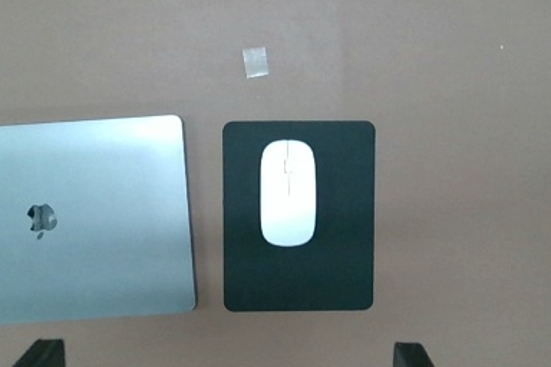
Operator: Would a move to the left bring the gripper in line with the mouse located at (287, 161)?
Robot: No
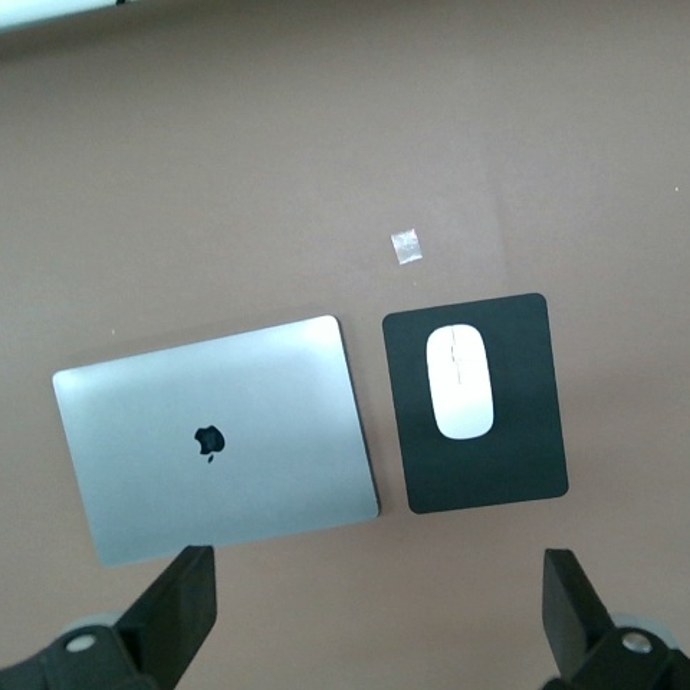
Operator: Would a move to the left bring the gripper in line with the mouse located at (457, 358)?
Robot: No
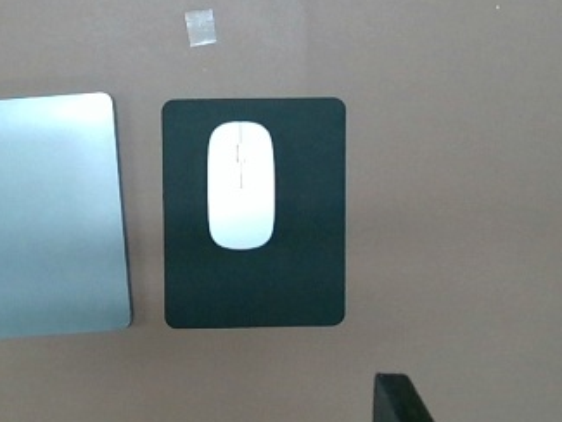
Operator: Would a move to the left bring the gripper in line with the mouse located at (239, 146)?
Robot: No
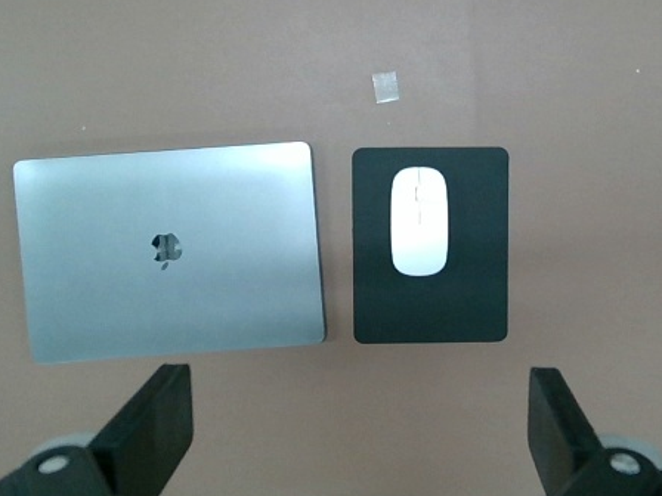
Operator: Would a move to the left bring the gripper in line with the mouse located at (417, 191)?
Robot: No
